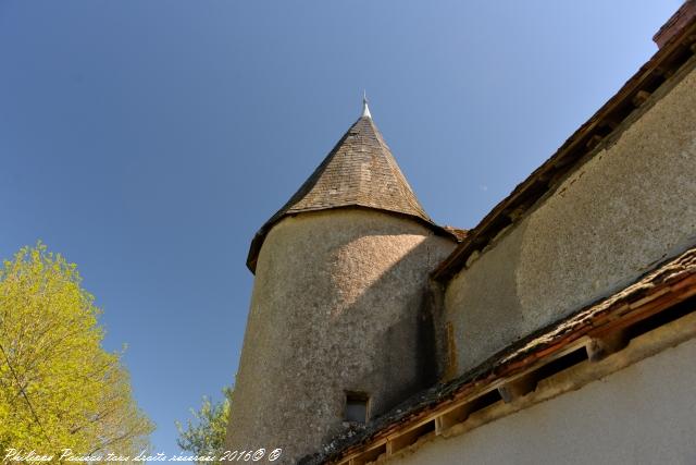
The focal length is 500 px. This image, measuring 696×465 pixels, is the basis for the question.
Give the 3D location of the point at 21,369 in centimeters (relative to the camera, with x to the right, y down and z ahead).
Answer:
(-889, 373, 1359)

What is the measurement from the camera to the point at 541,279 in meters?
7.40

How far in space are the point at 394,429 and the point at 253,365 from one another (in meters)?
4.43

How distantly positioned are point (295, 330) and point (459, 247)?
11.4ft

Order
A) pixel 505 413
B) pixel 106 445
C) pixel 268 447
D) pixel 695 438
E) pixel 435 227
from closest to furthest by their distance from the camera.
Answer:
pixel 695 438 → pixel 505 413 → pixel 268 447 → pixel 435 227 → pixel 106 445

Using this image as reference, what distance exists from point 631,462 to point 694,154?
11.7 ft

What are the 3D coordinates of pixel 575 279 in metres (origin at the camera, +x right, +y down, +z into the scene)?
(3.08, 0.63, 6.76)

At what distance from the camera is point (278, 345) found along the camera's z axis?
943 centimetres

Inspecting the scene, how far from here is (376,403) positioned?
8820 millimetres

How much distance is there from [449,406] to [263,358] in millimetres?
5059

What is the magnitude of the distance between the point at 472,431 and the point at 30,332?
13986mm

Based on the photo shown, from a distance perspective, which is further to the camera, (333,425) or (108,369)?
(108,369)

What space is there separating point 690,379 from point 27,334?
16038 millimetres

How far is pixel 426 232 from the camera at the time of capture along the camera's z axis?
1136 centimetres

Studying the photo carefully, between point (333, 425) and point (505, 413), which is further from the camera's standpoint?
point (333, 425)

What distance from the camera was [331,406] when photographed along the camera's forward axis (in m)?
8.65

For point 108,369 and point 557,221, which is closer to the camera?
point 557,221

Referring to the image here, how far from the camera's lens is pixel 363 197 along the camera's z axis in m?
11.2

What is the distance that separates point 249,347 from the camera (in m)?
10.3

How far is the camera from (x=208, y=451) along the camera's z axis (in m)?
25.9

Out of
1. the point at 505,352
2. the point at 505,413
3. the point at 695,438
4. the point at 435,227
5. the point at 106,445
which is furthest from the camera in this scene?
the point at 106,445

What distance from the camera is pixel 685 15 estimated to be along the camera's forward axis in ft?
26.8

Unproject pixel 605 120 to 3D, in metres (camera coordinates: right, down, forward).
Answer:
(3.44, -1.50, 6.67)
